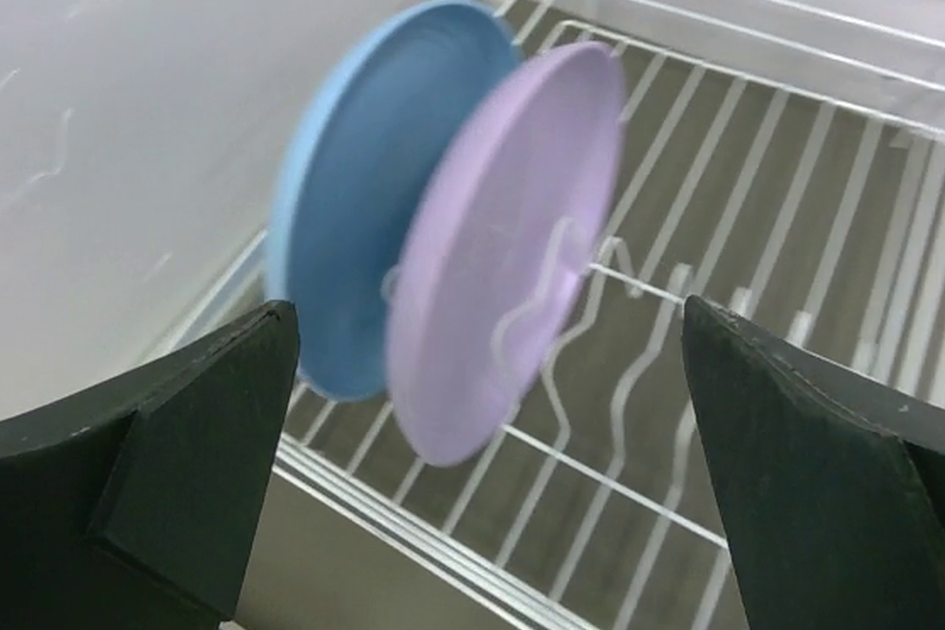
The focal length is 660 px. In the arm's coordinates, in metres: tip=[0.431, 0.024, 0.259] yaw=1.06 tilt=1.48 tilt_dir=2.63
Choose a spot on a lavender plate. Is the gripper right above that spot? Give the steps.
Lavender plate: pixel (500, 246)
Spot straight below the gripper: (508, 527)
Gap right in the picture ≈ 0.000 m
Gap up in the picture ≈ 0.098 m
Picture right, in the arm's axes = (cos(yaw), sin(yaw)) = (cos(1.06), sin(1.06)) = (0.489, 0.872)
Picture up, in the arm's axes = (-sin(yaw), cos(yaw)) = (-0.872, 0.489)
Move = gap right × picture right + gap up × picture up = 0.000 × (0.489, 0.872) + 0.098 × (-0.872, 0.489) = (-0.085, 0.048) m
Goal = tip + move = (0.431, 0.024) + (-0.085, 0.048) = (0.346, 0.072) m
Length of the move = √((-0.085)² + 0.048²) = 0.098 m
Lined up (within 0.02 m)? 0.098 ≥ 0.02, so no
